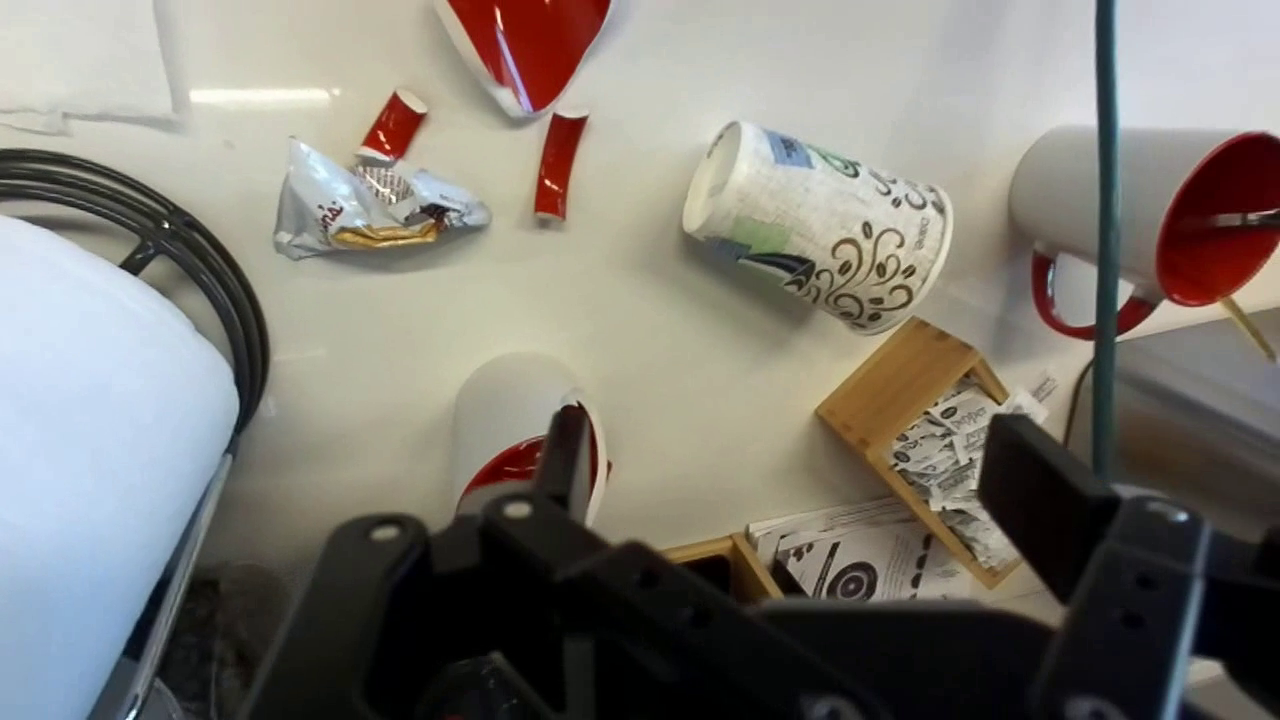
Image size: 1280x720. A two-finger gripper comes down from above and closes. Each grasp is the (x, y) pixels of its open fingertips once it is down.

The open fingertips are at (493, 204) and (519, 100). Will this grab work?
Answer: No

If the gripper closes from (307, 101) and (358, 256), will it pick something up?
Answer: Yes

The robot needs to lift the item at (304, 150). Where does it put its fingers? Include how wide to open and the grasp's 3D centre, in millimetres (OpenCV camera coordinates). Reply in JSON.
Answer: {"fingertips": [[379, 264], [401, 129]], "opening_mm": 63, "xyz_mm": [-118, -76, 338]}

